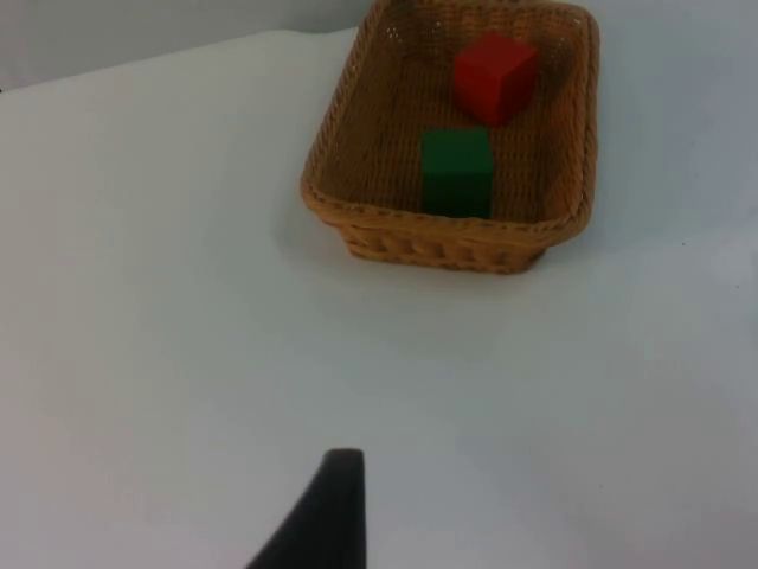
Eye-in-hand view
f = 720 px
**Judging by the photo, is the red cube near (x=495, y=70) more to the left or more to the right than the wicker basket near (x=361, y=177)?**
right

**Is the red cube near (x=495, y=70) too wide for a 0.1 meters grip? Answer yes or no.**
No

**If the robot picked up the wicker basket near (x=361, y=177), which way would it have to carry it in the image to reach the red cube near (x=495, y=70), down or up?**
up

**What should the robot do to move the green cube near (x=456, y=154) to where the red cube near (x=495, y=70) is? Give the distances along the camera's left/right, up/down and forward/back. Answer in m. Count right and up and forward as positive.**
[+0.038, +0.080, +0.069]

